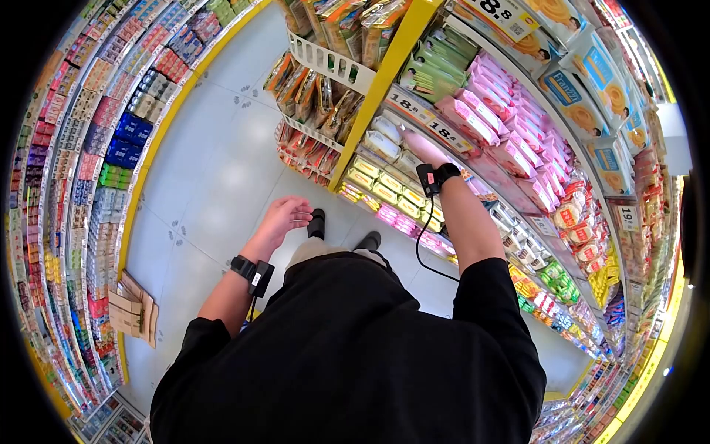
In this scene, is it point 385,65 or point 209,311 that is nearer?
point 385,65

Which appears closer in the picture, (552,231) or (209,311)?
(209,311)

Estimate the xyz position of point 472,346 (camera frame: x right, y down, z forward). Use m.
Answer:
(0.132, 0.131, 0.200)

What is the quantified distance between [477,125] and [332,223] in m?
1.32

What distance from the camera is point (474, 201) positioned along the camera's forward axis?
0.40 m

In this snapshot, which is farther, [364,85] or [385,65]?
[364,85]

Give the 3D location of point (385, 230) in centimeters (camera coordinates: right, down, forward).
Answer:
(23.7, 2.0, 160.9)

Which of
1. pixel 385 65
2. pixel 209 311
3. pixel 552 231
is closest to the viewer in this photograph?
pixel 385 65

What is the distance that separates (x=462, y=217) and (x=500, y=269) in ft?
0.45

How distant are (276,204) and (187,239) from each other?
162.2cm

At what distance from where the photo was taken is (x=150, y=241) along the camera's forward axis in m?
1.47

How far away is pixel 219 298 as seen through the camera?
1.203 ft

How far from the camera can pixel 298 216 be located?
0.56m

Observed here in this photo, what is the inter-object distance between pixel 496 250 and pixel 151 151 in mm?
2245

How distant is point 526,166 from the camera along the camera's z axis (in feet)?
1.04

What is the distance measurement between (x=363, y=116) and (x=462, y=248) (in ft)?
1.14

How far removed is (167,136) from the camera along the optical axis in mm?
1382

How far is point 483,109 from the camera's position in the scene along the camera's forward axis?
292 mm

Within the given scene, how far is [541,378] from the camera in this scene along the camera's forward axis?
145mm

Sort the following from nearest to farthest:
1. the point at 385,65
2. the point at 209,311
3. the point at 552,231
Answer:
the point at 385,65
the point at 209,311
the point at 552,231

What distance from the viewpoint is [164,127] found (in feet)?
4.19

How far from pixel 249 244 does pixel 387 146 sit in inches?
15.98

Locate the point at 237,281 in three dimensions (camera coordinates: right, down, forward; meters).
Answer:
(-0.222, 0.104, 0.393)
